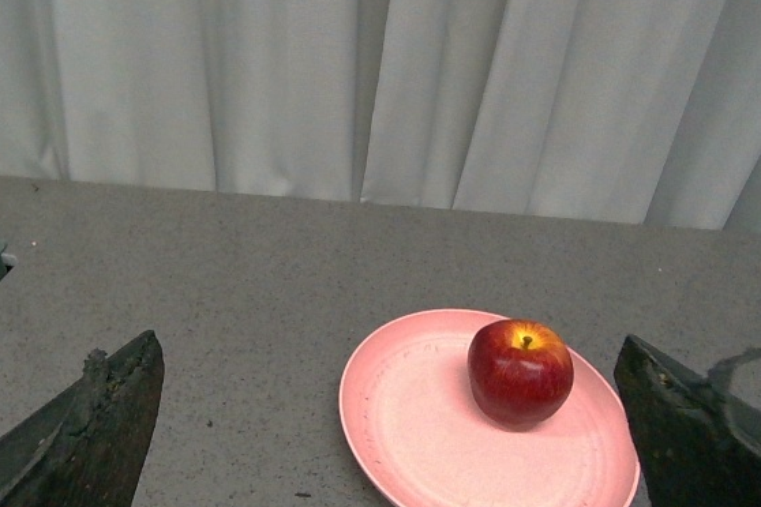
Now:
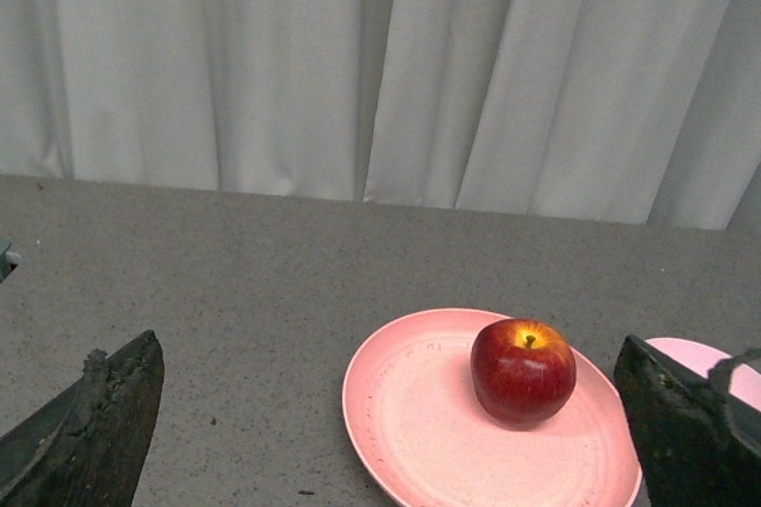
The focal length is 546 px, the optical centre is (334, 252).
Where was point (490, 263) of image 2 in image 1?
[487, 263]
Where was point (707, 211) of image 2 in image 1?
[704, 211]
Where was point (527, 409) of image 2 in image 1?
[524, 410]
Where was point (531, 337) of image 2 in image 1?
[528, 338]
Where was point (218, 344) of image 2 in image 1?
[215, 345]
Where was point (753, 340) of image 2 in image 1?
[750, 339]
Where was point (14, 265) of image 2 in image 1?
[9, 266]
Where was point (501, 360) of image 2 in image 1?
[498, 361]
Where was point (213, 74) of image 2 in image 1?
[209, 74]
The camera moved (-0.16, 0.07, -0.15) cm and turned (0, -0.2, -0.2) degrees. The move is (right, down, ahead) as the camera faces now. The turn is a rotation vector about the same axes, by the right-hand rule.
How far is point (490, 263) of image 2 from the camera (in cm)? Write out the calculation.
Match in image 1: (487, 263)
Lens distortion: small
With the camera's turn undone = (487, 263) rotated by (0, 0.2, 0.2) degrees = (489, 264)
Disparity in x = 489 - 490 = -1 px, too small to triangulate
Depth by eye: about 63.8 cm
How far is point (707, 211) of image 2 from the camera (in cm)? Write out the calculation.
Match in image 1: (704, 211)
Lens distortion: small
With the camera's turn undone = (704, 211) rotated by (0, 0.2, 0.2) degrees = (707, 212)
Disparity in y = 212 - 211 = 1 px, too small to triangulate
Depth by eye: about 73.7 cm
